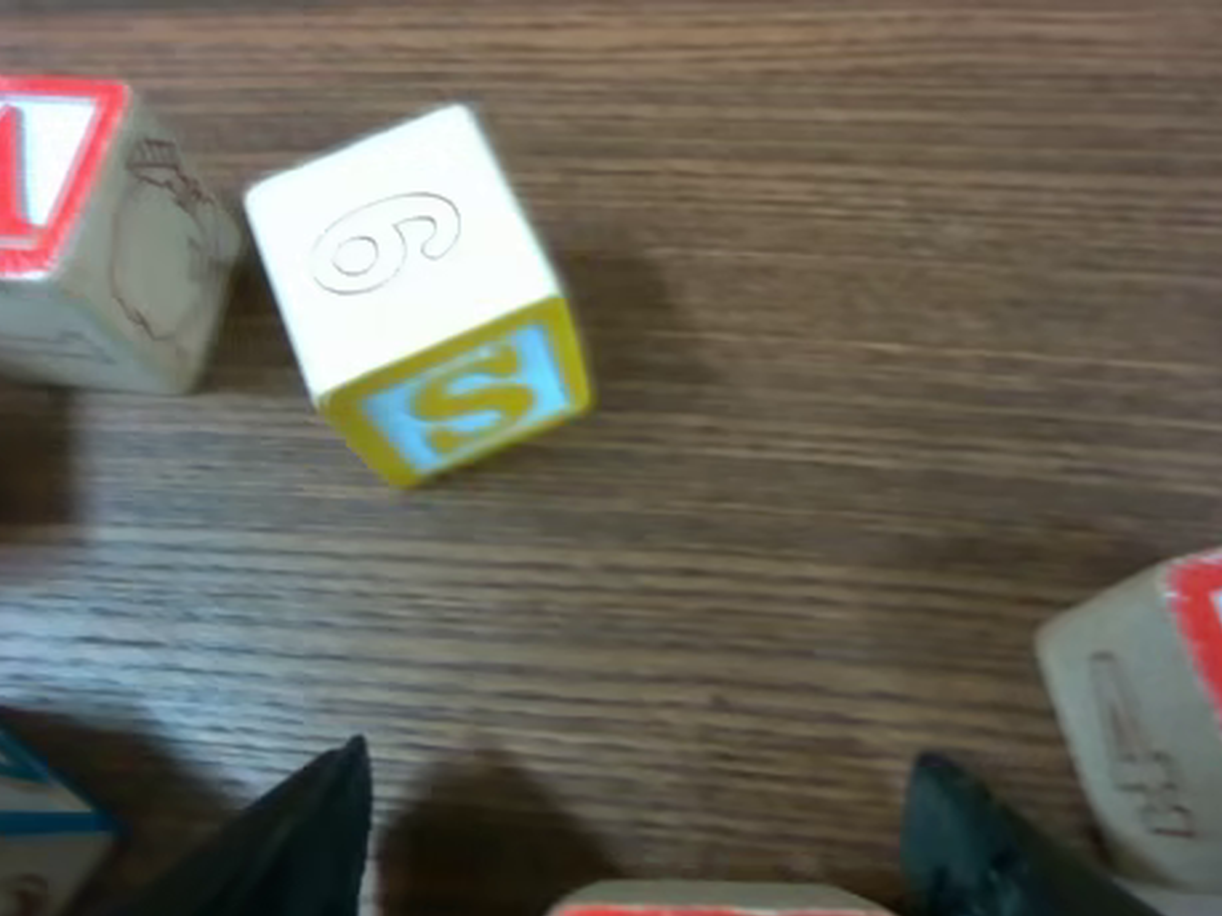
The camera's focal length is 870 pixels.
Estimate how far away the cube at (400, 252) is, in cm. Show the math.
Actual span ≈ 4.1 cm
Edge pixels: (357, 144), (480, 453)
Span in the image = √((480 - 357)² + (453 - 144)²) = 333 px
Distance from the camera = focal length · actual span / span in the image = 870 · 4.1 / 333 = 10.7 cm
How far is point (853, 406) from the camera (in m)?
0.125
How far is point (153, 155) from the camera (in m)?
0.113
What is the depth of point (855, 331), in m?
0.129
